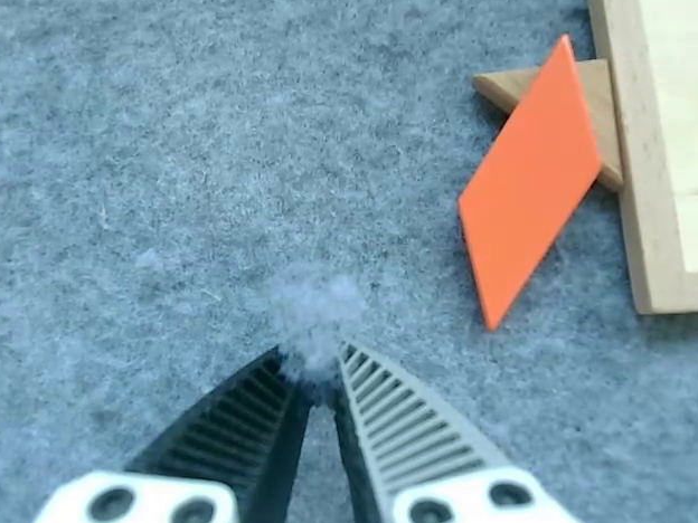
distance from camera to the spot at (508, 431)? No need to be exact.
approx. 12 cm
distance from camera to the spot at (164, 67)? No need to be exact.
approx. 14 cm
distance from camera to the spot at (81, 395)? No need to be exact.
approx. 13 cm
distance from camera to the spot at (633, 73)? No need to be exact.
approx. 12 cm
distance from camera to the spot at (595, 11)? No need to be exact.
approx. 13 cm
distance from camera to the spot at (122, 286)? No need to be exact.
approx. 13 cm
